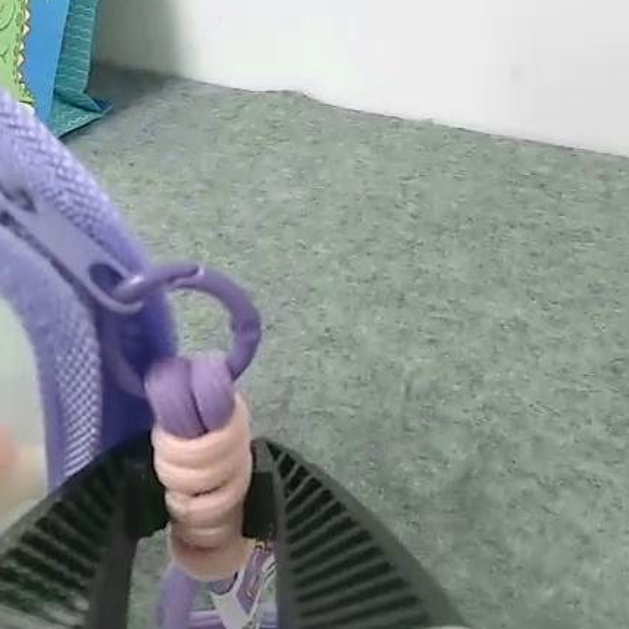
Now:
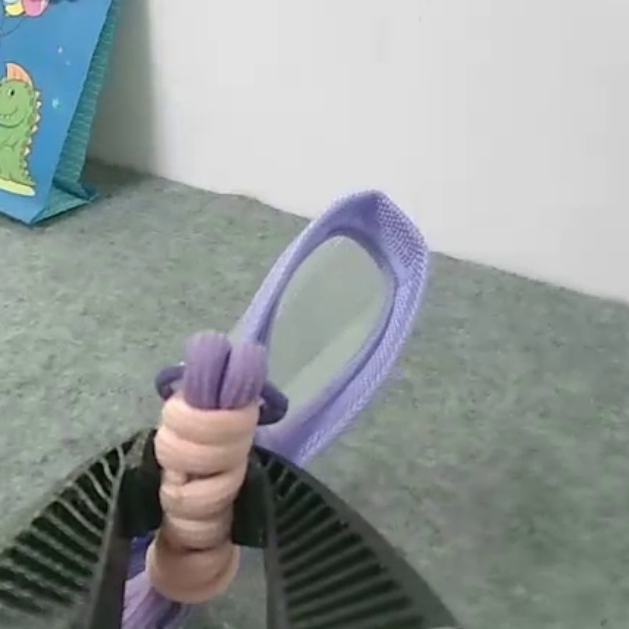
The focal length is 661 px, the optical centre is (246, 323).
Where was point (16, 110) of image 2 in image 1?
[2, 9]
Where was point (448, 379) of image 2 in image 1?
[578, 316]
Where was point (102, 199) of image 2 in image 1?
[117, 111]
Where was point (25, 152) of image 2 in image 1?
[18, 60]
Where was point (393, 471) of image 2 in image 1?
[515, 451]
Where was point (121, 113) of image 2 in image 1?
[131, 2]
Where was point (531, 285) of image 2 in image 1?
out of view
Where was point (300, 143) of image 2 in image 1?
[356, 14]
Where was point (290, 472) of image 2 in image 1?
on the gripper
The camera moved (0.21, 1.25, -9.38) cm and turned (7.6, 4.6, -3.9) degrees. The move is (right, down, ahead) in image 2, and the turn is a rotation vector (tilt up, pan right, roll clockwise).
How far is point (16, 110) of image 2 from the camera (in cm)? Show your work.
Same point in image 1: (2, 9)
Lens distortion: small
Corrected for the turn = (2, 9) rotated by (-7.6, -4.6, 3.9) degrees = (-26, 86)
Shift in x = -26 - 16 = -42 px
Pixels from centre = -26 - 246 = -272 px
Depth = (focal length · move right - pixels from centre · move ahead) / shift = (661 · 0.21 - (-272) · (-9.38)) / (-42) = (138.81 - 2551.36) / (-42) = -2412.55 / (-42) = 57.4 cm
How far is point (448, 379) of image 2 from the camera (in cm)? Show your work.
Same point in image 1: (578, 316)
Lens distortion: small
Corrected for the turn = (578, 316) rotated by (-7.6, -4.6, 3.9) degrees = (514, 423)
Shift in x = 514 - 448 = 66 px
Pixels from centre = 514 - 246 = 268 px
Depth = (focal length · move right - pixels from centre · move ahead) / shift = (661 · 0.21 - 268 · (-9.38)) / 66 = (138.81 - (-2513.84)) / 66 = 2652.65 / 66 = 40.2 cm
